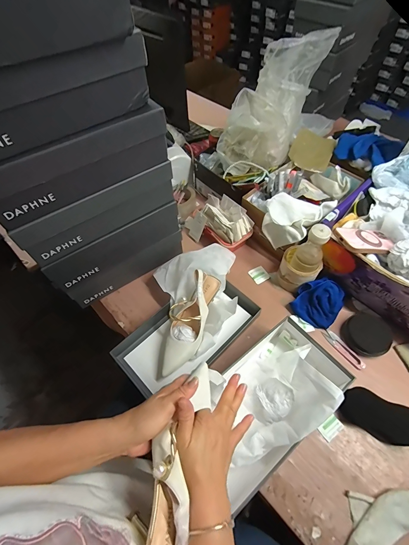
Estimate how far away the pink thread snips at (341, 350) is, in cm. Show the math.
Opposite edges: (323, 330), (363, 369)
Physical size parallel to the image plane: about 12.3 cm
Apparent size = sqrt((363 - 323)^2 + (369 - 330)^2) = 56 px
Focal length: about 270 px
Depth = focal length * physical size / apparent size = 270 * 12.3 / 56 = 59.3 cm
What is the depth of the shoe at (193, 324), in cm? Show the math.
Opposite edges: (200, 270), (165, 377)
Physical size parallel to the image plane: about 24.2 cm
Apparent size = sqrt((200 - 165)^2 + (377 - 270)^2) = 113 px
Depth = focal length * physical size / apparent size = 270 * 24.2 / 113 = 57.8 cm
